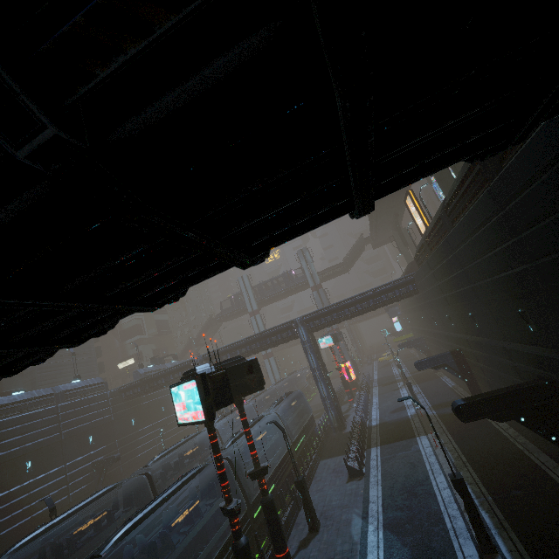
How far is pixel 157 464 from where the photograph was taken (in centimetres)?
3859

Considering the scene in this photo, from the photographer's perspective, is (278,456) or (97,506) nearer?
(278,456)

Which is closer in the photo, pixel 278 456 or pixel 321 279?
pixel 278 456

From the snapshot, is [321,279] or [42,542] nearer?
[42,542]

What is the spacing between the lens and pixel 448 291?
18578 millimetres

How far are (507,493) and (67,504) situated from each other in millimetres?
36990

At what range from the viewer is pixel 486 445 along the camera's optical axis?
16.8m

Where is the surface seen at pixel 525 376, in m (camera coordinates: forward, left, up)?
(12.59, -11.07, -4.35)

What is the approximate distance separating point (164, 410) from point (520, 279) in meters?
47.1

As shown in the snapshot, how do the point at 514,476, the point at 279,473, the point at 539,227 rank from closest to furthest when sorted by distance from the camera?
the point at 539,227, the point at 514,476, the point at 279,473

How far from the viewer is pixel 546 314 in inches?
374

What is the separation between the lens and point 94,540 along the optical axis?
46.5 feet

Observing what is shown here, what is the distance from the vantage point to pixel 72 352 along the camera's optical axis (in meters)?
37.0

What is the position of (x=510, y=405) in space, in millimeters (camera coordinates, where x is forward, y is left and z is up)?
(10586, -8750, -4780)

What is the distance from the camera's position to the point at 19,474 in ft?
83.9

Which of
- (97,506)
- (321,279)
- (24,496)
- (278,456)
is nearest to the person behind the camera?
(278,456)

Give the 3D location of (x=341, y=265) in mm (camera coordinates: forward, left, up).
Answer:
(54281, -12128, 2799)

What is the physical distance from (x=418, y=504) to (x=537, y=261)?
42.4 feet

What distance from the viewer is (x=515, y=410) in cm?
1051

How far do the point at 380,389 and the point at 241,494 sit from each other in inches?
1145

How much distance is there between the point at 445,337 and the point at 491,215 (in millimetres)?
18944

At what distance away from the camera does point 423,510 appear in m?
13.4

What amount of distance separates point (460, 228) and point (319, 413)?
37654 millimetres
